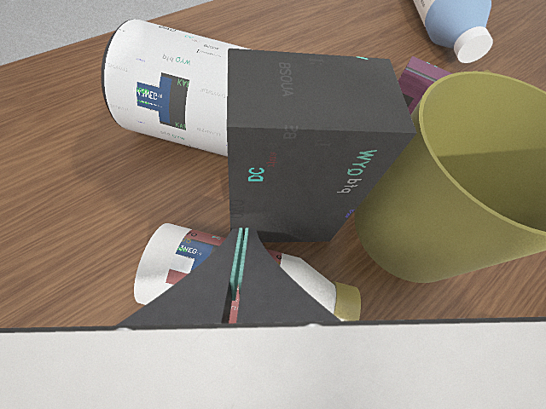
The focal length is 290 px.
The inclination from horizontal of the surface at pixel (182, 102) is 56°.
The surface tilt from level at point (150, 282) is 38°.
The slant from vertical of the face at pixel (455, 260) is 3°.
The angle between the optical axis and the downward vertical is 28°.
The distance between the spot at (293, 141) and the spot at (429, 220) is 8.2 cm.
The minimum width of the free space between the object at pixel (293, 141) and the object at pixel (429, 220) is 1.6 cm.
